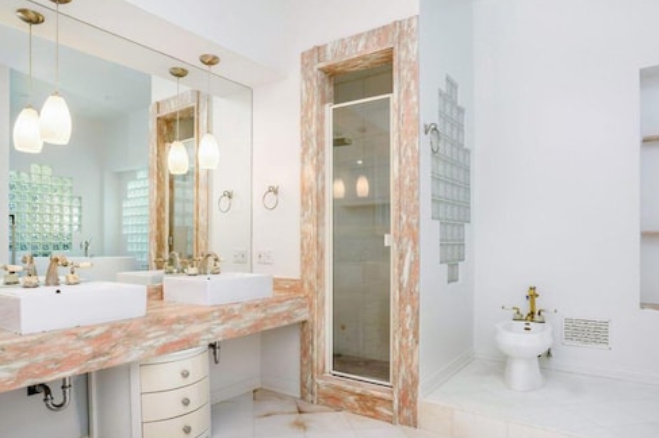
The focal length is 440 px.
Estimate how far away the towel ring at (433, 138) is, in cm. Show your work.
Endpoints: (427, 123), (438, 153)
Actual span: about 20.7 cm
Apparent span = sqrt((438 - 427)^2 + (153 - 123)^2) = 32 px
Distance from the camera = focal length * actual span / apparent span = 440 * 20.7 / 32 = 284.6 cm
